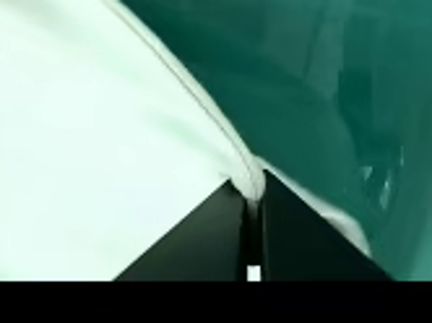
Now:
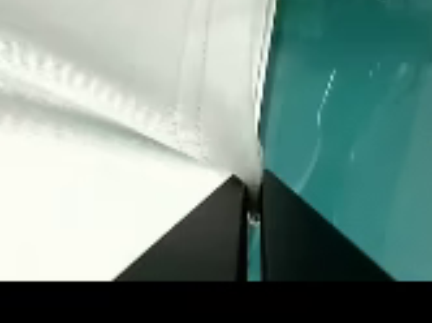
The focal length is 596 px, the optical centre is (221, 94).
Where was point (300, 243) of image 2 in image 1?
on the gripper
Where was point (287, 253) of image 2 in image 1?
on the gripper
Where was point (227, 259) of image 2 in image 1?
on the gripper
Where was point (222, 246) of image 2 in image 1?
on the gripper
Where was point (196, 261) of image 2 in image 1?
on the gripper
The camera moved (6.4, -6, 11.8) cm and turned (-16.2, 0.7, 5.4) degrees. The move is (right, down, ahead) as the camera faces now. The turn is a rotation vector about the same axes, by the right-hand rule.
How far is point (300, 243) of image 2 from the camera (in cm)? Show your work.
Same point in image 1: it moves with the camera, so can't triangulate
Depth by eye ≈ 11.8 cm
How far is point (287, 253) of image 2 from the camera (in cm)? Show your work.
Same point in image 1: it moves with the camera, so can't triangulate
Depth by eye ≈ 11.5 cm
